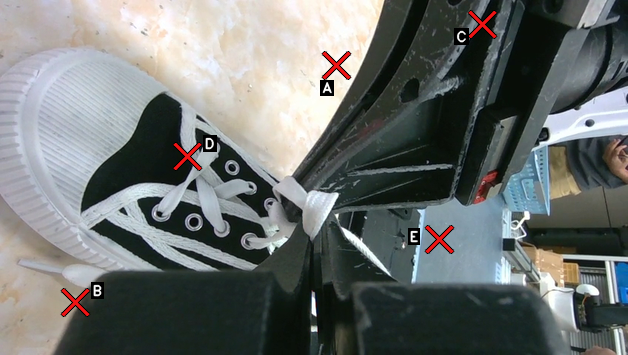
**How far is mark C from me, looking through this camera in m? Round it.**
0.10 m

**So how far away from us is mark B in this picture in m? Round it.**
0.16 m

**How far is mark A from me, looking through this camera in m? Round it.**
0.35 m

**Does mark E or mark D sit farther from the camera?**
Mark E

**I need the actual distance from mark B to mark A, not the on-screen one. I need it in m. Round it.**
0.30 m

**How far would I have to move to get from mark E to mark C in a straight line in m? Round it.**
0.43 m

